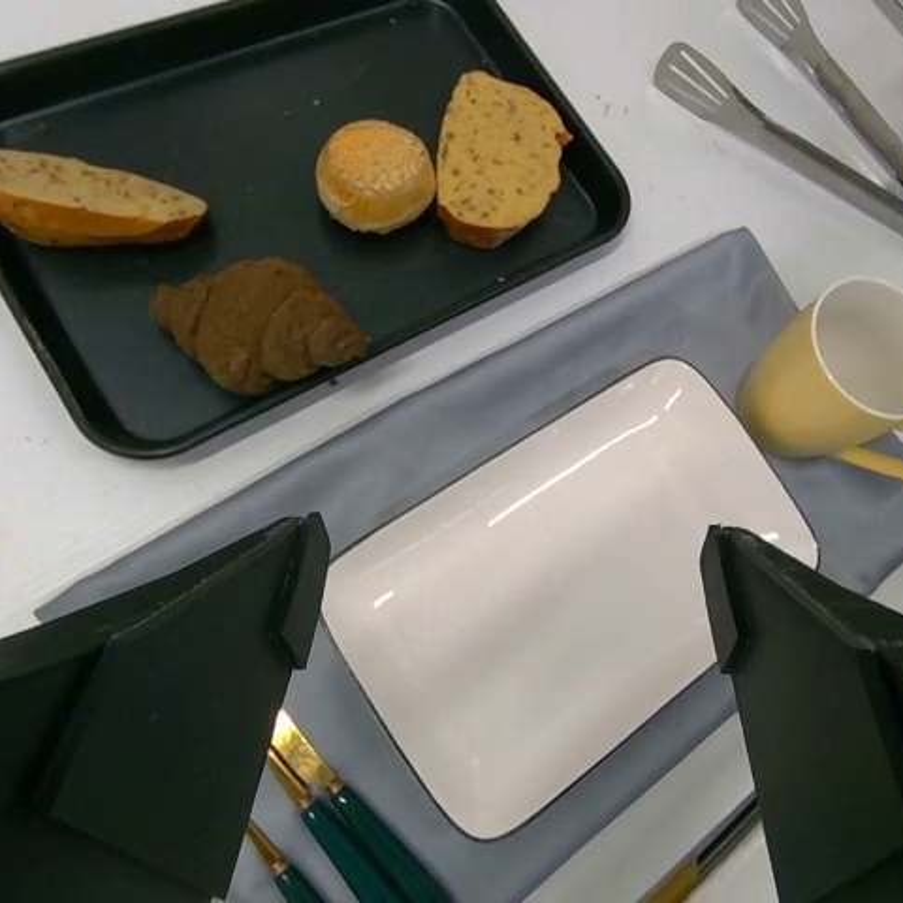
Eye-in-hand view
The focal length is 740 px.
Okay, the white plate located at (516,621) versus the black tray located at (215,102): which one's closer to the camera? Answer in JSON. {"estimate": "white plate"}
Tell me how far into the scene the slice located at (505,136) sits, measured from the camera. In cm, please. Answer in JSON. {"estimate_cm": 45.5}
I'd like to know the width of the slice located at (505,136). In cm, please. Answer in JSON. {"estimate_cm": 7.6}
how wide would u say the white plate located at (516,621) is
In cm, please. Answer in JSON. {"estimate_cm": 15.2}
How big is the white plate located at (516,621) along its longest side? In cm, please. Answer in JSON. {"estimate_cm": 24.8}
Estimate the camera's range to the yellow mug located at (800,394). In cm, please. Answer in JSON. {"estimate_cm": 39.0}
